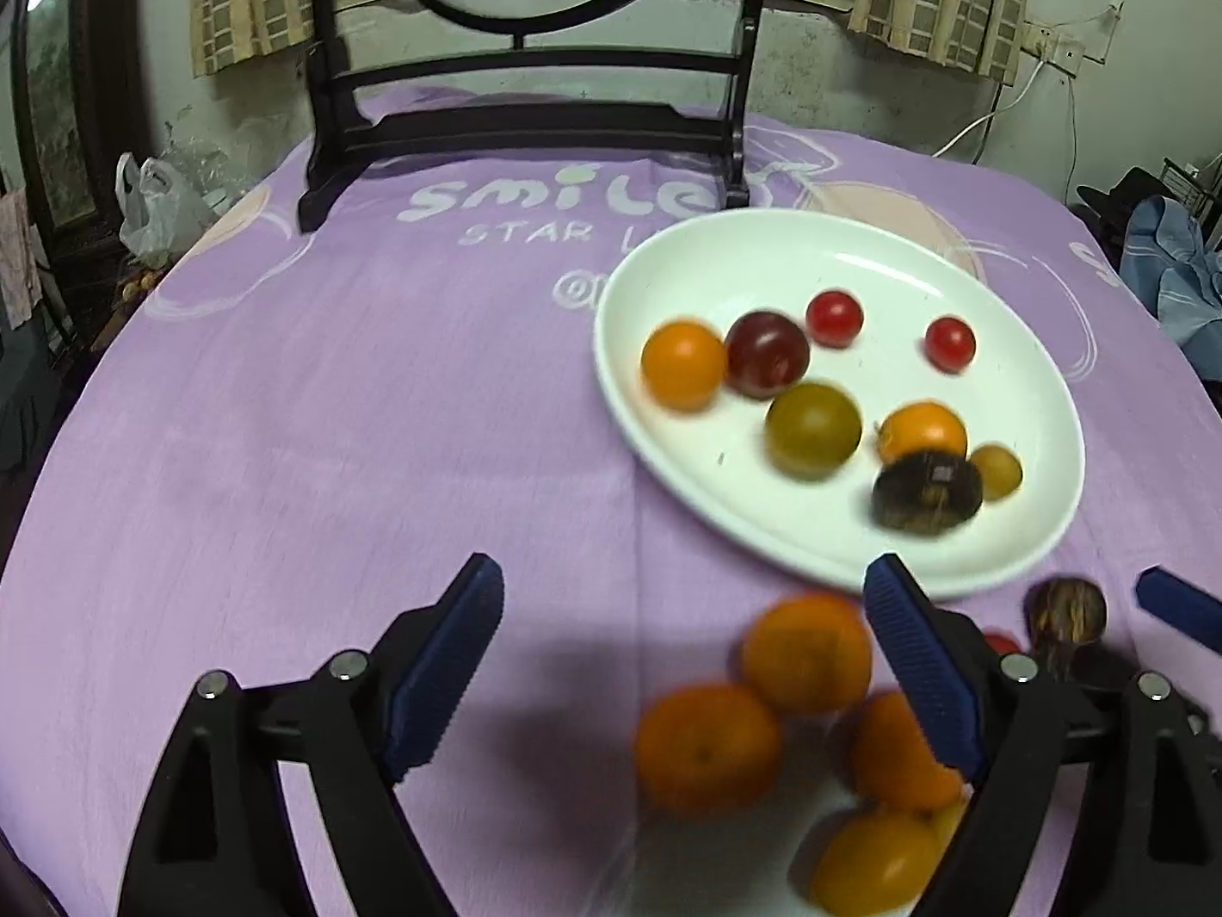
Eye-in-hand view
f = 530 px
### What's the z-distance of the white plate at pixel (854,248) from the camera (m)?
0.319

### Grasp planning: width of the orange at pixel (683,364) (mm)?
36

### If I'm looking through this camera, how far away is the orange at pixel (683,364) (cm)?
21.4

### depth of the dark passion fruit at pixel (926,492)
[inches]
7.1

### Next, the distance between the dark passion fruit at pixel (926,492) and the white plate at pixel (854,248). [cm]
19.6

